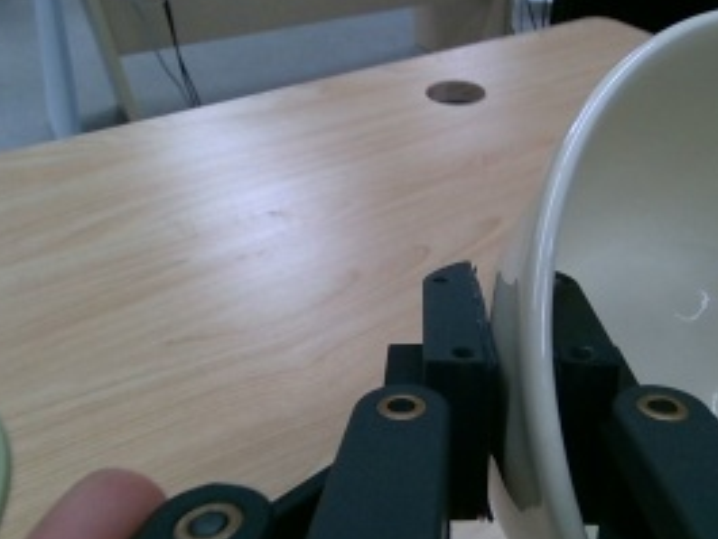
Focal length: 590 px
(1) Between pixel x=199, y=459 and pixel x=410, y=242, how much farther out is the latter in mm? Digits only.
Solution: 96
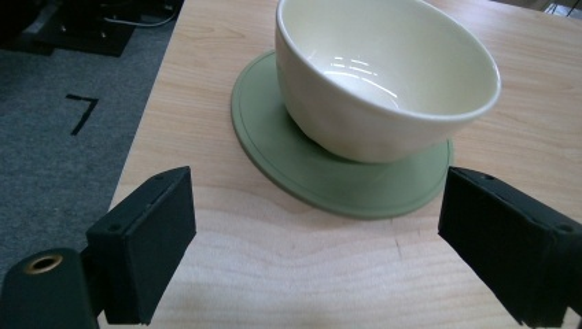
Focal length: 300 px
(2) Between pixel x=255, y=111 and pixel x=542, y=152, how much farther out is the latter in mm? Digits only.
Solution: 46
